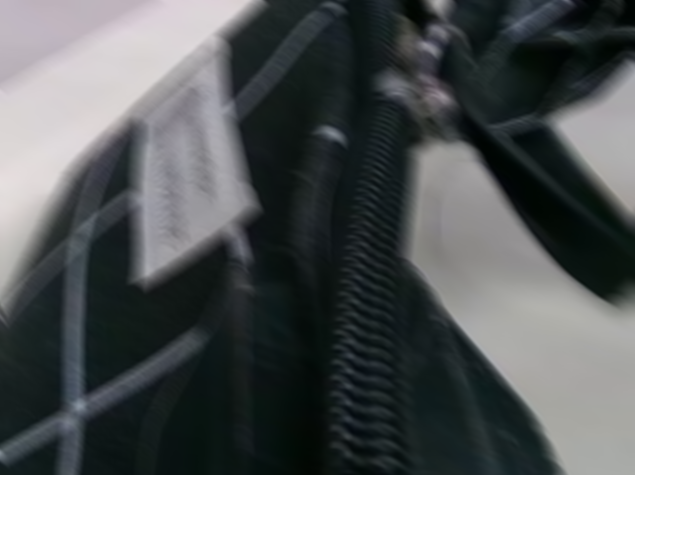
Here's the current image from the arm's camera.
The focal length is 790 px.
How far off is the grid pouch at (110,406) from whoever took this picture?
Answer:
116 millimeters
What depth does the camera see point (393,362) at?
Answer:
68 millimeters
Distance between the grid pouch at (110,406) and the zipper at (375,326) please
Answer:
61 millimeters
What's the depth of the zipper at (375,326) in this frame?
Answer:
70 millimeters
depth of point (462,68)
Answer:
103 millimeters
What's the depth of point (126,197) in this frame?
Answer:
157 millimeters
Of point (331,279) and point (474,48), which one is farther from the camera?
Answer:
point (474,48)
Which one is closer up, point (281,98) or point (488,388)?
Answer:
point (488,388)
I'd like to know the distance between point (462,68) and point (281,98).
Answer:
35 millimeters
